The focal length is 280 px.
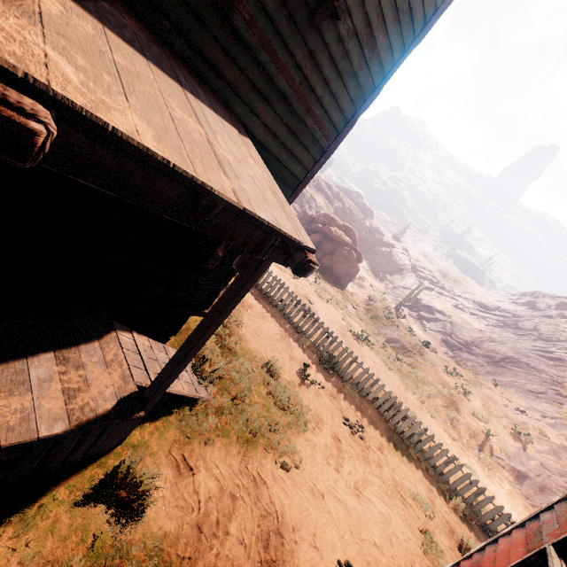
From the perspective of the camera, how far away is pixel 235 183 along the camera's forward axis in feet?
5.85

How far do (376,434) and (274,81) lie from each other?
931cm

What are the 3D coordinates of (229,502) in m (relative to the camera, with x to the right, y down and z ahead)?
(-0.79, 3.19, 4.13)

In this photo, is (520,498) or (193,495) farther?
(520,498)

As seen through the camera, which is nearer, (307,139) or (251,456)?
(307,139)

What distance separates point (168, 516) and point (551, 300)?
73.9 m

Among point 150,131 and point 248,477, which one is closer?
point 150,131

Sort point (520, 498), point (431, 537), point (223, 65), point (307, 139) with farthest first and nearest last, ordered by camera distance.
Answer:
point (520, 498), point (431, 537), point (307, 139), point (223, 65)

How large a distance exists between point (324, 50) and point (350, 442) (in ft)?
27.3

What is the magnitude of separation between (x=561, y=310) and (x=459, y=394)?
5348 cm

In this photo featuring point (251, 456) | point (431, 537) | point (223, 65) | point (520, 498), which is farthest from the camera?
point (520, 498)

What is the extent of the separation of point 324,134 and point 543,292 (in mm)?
79471

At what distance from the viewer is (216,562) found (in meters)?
3.46

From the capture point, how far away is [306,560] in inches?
166

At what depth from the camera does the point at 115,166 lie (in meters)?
1.31

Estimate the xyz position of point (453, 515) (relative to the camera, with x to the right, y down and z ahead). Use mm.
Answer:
(4584, 6260, 7660)

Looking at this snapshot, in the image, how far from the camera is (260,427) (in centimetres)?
566

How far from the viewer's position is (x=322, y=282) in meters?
24.2

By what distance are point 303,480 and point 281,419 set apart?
4.04 ft

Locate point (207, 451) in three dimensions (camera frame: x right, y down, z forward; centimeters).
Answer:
(-121, 269, 454)

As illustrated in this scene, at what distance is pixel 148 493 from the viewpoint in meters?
3.39

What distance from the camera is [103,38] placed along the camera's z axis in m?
1.48

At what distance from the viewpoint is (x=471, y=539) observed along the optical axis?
21.9ft
